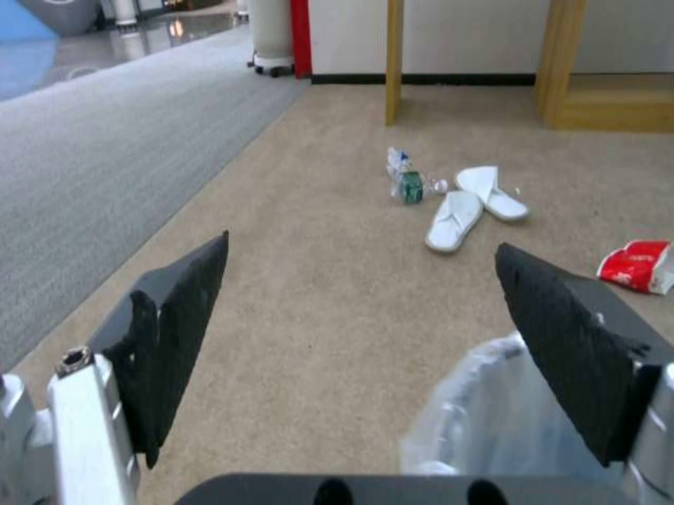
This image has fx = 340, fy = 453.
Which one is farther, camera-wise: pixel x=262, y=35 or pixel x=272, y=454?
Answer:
Pixel x=262, y=35.
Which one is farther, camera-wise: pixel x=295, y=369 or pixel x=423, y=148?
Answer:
Pixel x=423, y=148.
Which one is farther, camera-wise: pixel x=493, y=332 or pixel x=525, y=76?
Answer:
Pixel x=525, y=76.
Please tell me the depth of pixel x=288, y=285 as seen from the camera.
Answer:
75.1 centimetres.
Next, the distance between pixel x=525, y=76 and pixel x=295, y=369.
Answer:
177.5 centimetres.
